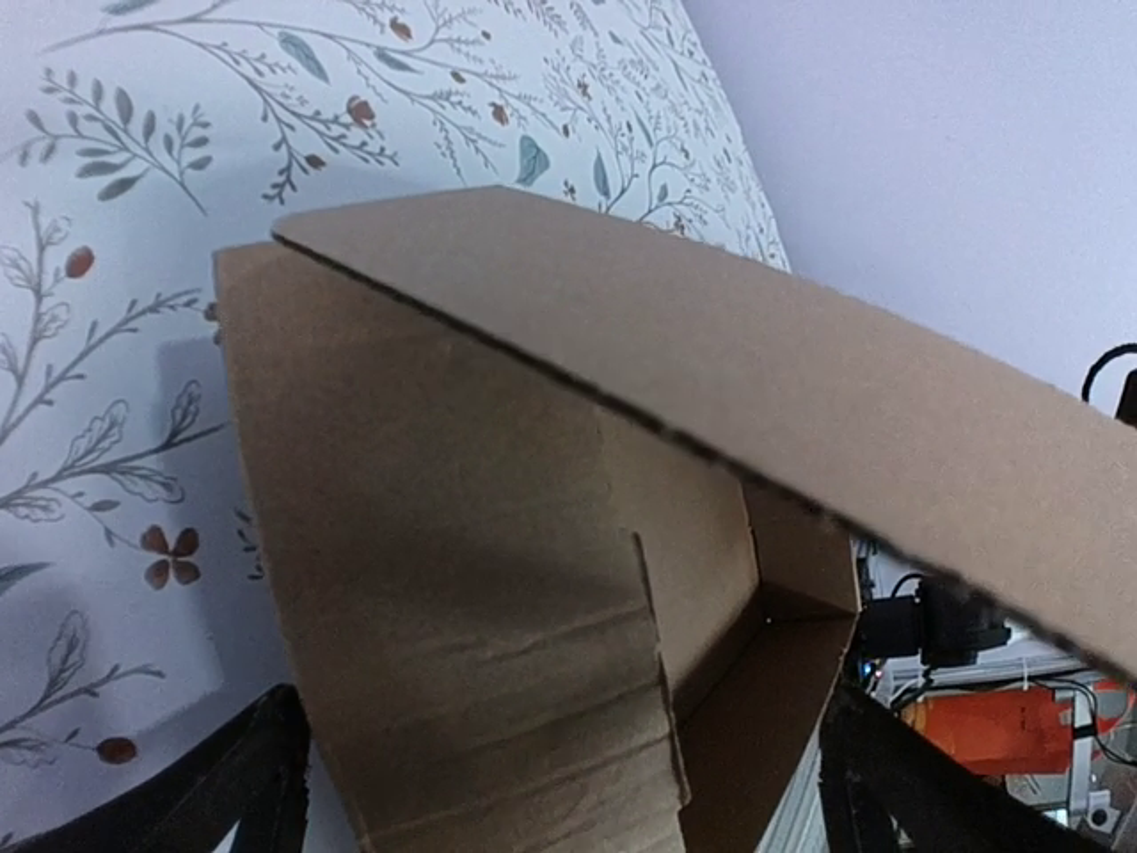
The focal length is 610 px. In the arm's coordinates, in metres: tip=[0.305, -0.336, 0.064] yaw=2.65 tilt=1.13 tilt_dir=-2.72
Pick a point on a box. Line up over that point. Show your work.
Box: pixel (565, 452)
Going straight down, the gripper lands at: (553, 729)
Gap right in the image ≈ -0.003 m
Gap up in the image ≈ 0.048 m
Image right, in the arm's axes = (cos(yaw), sin(yaw)) = (cos(2.65), sin(2.65)) = (-0.882, 0.472)
Image up, in the arm's axes = (-sin(yaw), cos(yaw)) = (-0.472, -0.882)
Move = gap right × image right + gap up × image up = -0.003 × (-0.882, 0.472) + 0.048 × (-0.472, -0.882) = (-0.020, -0.044) m
New position = tip + move = (0.305, -0.336) + (-0.020, -0.044) = (0.285, -0.380) m
Length of the move = √((-0.020)² + (-0.044)²) = 0.048 m
Lined up before moving (within 0.02 m)? 0.048 ≥ 0.02, so no
